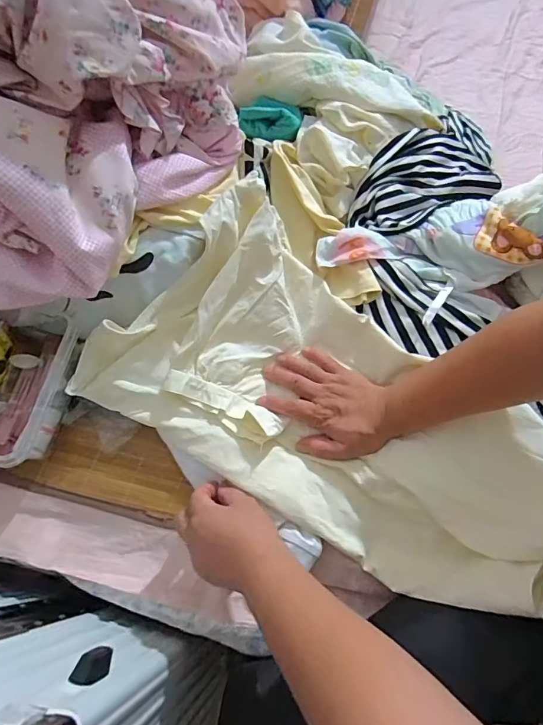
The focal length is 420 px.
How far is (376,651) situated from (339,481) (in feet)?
0.642

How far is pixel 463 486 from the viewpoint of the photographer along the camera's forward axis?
41.8 centimetres

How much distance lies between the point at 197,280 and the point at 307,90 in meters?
0.333

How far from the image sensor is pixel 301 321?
20.69 inches

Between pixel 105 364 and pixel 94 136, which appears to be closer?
pixel 94 136

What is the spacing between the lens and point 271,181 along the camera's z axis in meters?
0.528

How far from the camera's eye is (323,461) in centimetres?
48.2

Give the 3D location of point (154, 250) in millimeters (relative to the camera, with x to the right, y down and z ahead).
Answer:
(-125, -127, 469)

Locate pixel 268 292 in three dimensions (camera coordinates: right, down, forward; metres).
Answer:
(0.000, -0.087, 0.497)

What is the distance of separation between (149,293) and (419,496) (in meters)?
0.361

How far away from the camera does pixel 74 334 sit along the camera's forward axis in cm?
48.4

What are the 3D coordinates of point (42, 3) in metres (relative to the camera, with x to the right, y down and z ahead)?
(-0.175, -0.278, 0.314)

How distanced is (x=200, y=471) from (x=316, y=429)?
0.135 metres

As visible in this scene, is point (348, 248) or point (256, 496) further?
point (348, 248)

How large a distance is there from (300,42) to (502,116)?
1.315ft

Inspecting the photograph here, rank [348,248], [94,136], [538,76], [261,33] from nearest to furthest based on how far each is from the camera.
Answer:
[94,136], [348,248], [261,33], [538,76]

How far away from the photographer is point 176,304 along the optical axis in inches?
19.40

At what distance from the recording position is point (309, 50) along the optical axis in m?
0.557

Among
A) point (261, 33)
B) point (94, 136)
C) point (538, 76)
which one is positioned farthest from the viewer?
point (538, 76)

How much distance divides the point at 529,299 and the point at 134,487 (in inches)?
20.37

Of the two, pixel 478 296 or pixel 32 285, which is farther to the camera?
pixel 478 296

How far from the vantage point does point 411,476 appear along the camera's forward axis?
439mm

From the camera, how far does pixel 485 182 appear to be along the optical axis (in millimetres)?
565
